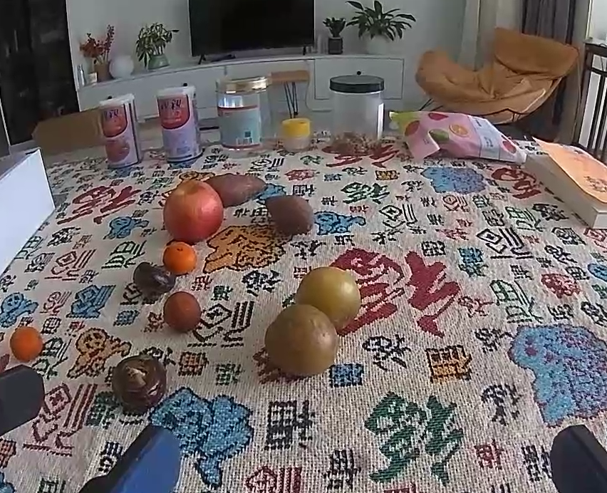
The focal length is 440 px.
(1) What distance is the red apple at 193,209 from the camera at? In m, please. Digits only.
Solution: 0.44
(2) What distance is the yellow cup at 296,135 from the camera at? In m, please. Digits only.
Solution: 0.68
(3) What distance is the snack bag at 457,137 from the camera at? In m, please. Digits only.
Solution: 0.62
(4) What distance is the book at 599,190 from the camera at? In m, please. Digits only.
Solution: 0.47
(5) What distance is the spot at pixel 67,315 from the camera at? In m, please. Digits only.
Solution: 0.37
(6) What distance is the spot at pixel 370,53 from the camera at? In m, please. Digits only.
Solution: 2.80
